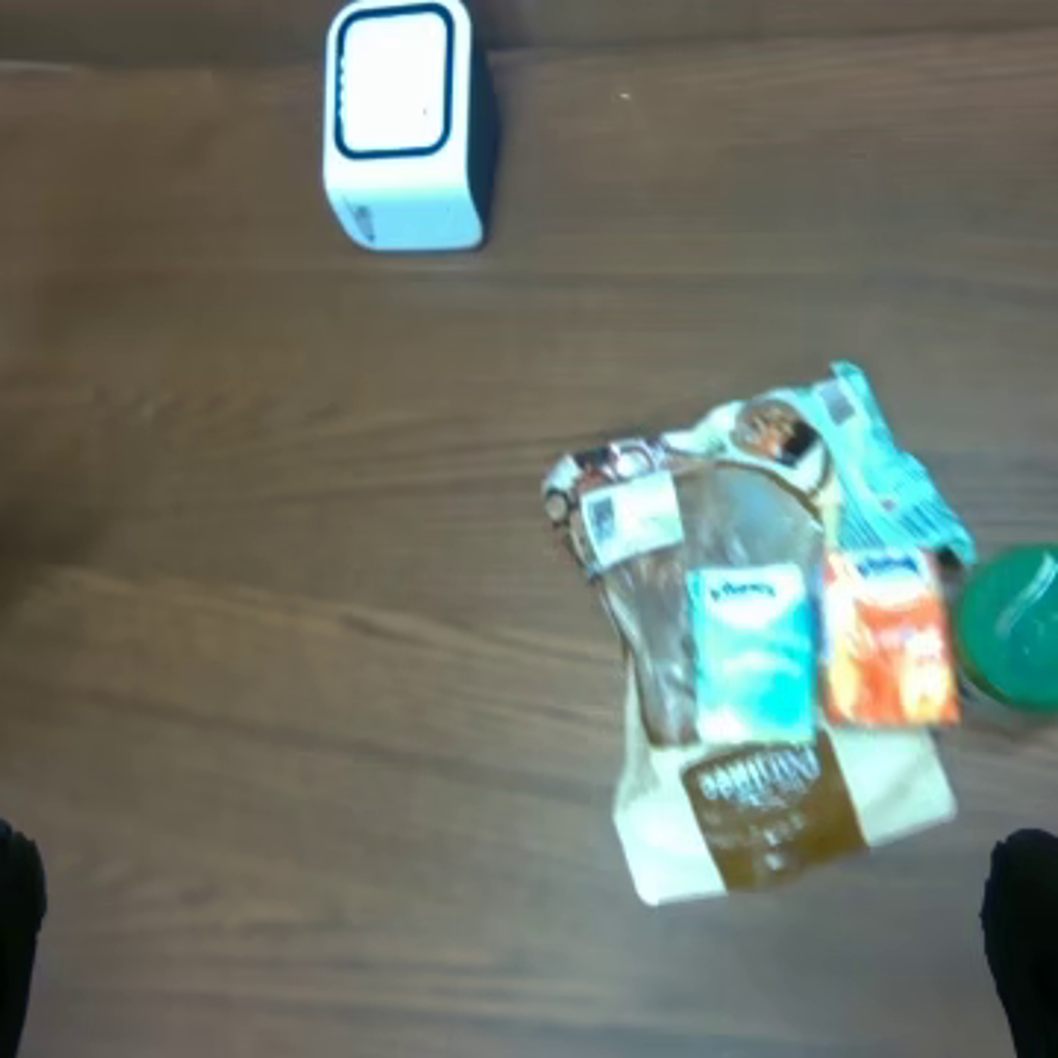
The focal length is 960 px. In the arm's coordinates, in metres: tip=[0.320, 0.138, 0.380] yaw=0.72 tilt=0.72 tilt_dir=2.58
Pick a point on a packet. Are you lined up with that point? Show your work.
Packet: pixel (765, 792)
Going straight down, the gripper lands at: (724, 797)
Error right in the image ≈ 0.018 m
Error up in the image ≈ 0.003 m
Image right, in the arm's axes = (cos(yaw), sin(yaw)) = (cos(0.72), sin(0.72)) = (0.752, 0.659)
Image up, in the arm's axes = (-sin(yaw), cos(yaw)) = (-0.659, 0.752)
Move = error right · image right + error up · image up = 0.018 · (0.752, 0.659) + 0.003 · (-0.659, 0.752) = (0.012, 0.014) m
Target = tip + move = (0.320, 0.138) + (0.012, 0.014) = (0.332, 0.152) m
Length of the move = √(0.012² + 0.014²) = 0.018 m
Lined up (within 0.02 m)? 0.018 < 0.02, so yes
